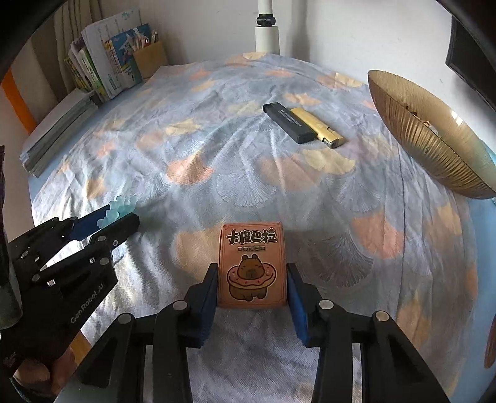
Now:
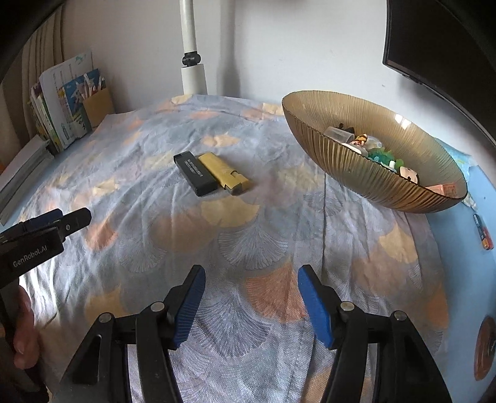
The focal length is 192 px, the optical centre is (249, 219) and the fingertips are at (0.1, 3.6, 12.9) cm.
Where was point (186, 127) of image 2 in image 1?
[266, 82]
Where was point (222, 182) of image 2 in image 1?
[320, 135]
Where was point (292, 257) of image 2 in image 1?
[384, 207]
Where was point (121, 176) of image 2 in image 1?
[201, 118]
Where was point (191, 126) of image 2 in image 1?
[270, 81]
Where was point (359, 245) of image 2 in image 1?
[425, 210]
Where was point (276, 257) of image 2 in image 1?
[373, 204]
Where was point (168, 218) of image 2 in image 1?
[272, 159]
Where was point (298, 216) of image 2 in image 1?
[384, 175]
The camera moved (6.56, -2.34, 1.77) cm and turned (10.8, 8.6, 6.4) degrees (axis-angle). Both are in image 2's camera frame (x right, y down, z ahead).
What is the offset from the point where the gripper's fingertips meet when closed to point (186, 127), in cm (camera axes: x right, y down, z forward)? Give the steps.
Same point in image 1: (266, 82)
Lens distortion: too large to triangulate
Depth ≈ 27.1 cm
Right of the camera ≈ -10.2 cm
Down from the camera ≈ -14.9 cm
From the fingertips = (right, down, depth) − fingertips = (-10.2, -14.9, 27.1) − (0.1, 3.6, 12.9) = (-10.3, -18.5, 14.2) cm
If I closed now, would that point be between the fingertips? no
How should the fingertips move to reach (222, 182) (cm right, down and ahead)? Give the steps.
Same point in image 1: (320, 135)
Lens distortion: too large to triangulate
Depth ≈ 18.6 cm
Right of the camera = (x − centre x) × depth / focal length = (222 − 249) × 18.6 / 192 = -2.6 cm
Down from the camera = (y − centre y) × depth / focal length = (182 − 219) × 18.6 / 192 = -3.6 cm
From the fingertips = (right, down, depth) − fingertips = (-2.6, -3.6, 18.6) − (0.1, 3.6, 12.9) = (-2.7, -7.2, 5.7) cm
If I closed now, would that point be between the fingertips? no
